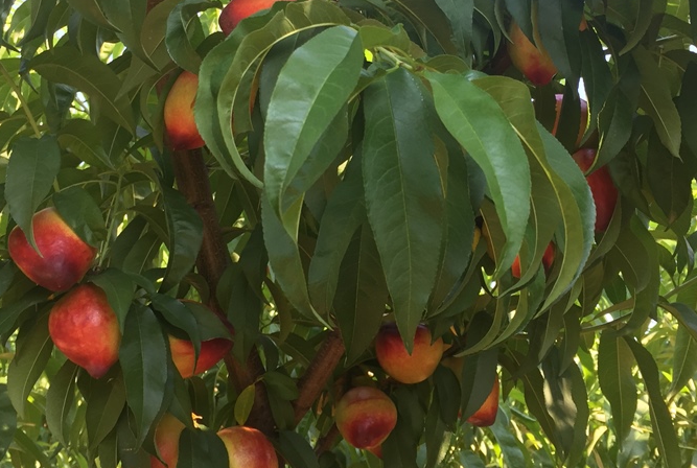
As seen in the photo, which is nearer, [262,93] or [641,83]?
[262,93]

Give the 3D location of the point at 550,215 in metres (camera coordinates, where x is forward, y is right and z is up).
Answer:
(0.38, 0.09, 0.01)

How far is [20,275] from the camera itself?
0.72 meters

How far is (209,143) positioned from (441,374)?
1.56 ft

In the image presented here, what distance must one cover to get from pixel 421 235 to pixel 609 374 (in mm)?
597

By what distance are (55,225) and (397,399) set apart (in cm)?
38

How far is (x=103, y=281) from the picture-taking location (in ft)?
2.13

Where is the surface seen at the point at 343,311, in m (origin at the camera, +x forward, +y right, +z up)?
(0.54, 0.00, -0.05)

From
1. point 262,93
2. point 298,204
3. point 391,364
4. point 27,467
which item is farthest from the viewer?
point 27,467

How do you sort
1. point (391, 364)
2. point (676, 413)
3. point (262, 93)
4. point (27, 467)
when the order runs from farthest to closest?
point (676, 413), point (27, 467), point (391, 364), point (262, 93)

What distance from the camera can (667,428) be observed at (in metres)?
0.86

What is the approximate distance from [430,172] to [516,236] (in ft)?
0.20

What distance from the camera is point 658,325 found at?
1.50 metres

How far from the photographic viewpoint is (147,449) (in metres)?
0.67

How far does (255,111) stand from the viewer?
50 cm

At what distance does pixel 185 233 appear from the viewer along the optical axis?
70cm

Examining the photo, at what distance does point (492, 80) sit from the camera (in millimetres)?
390

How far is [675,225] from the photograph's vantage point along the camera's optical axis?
0.77m

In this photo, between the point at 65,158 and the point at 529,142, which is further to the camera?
the point at 65,158

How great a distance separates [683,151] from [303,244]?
33cm

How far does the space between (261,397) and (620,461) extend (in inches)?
23.5

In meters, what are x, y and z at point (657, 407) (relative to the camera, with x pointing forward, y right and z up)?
(0.86, 0.31, -0.17)

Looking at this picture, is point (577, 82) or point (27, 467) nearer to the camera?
point (577, 82)
